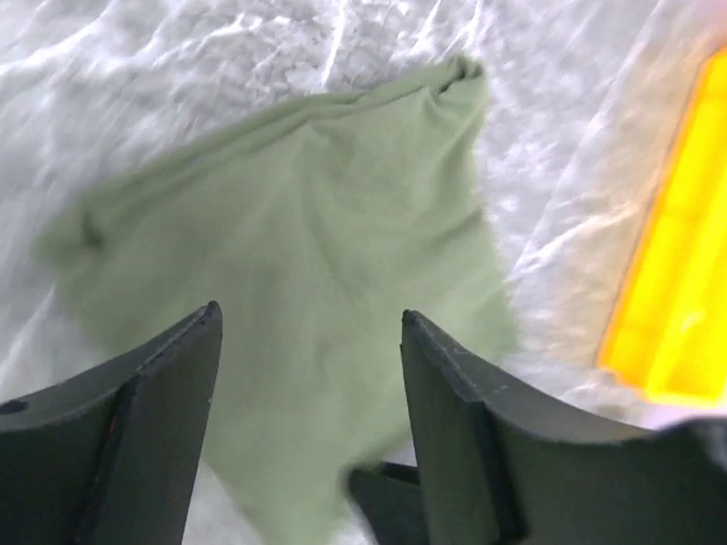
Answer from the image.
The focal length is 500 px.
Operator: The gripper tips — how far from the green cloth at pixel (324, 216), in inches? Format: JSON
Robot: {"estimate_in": 5.7}
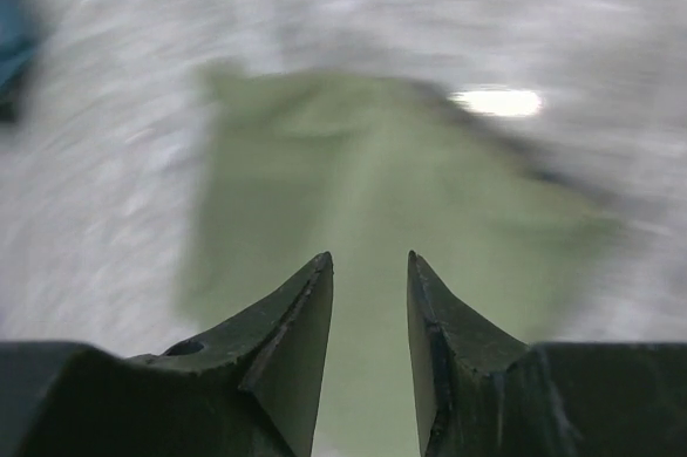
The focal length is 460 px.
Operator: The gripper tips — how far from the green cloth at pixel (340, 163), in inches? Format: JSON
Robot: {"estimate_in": 6.0}
